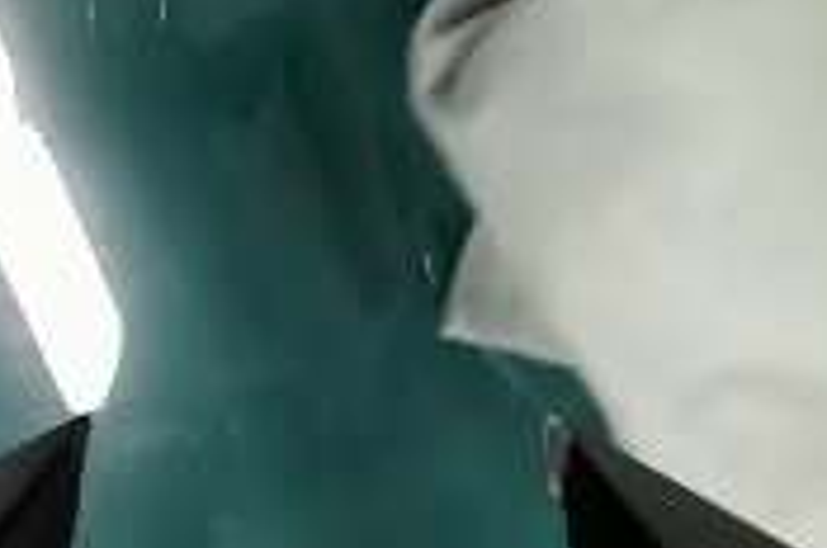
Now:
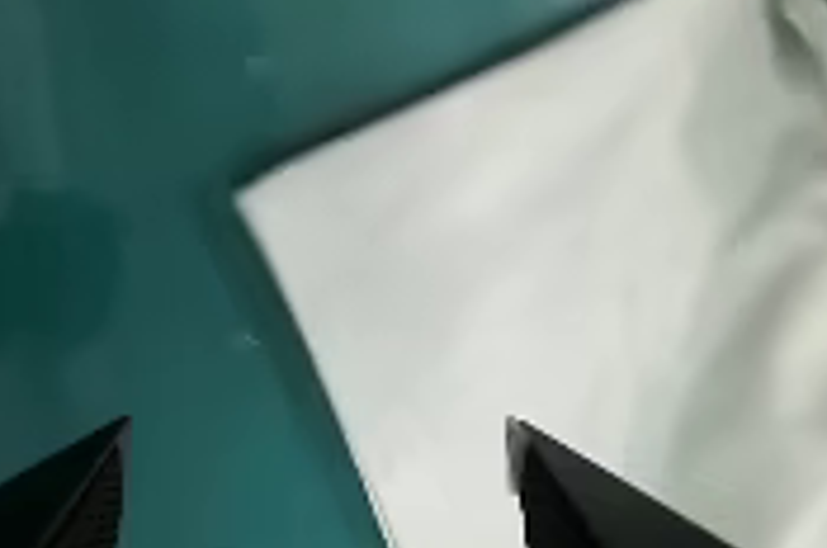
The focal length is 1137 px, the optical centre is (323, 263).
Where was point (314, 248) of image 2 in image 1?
out of view
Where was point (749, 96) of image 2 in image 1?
out of view
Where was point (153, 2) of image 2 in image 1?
out of view
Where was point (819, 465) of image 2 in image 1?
out of view
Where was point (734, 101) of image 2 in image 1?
out of view
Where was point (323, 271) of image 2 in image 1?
out of view
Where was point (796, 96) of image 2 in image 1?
out of view
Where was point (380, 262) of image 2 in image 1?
out of view
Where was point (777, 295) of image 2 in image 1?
out of view
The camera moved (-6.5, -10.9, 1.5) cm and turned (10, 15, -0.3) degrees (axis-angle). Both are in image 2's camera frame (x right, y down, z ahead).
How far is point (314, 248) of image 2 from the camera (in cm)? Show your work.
In image 1: out of view, so can't triangulate
Depth ~ 28.4 cm
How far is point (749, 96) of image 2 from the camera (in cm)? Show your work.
In image 1: out of view, so can't triangulate
Depth ~ 33.3 cm
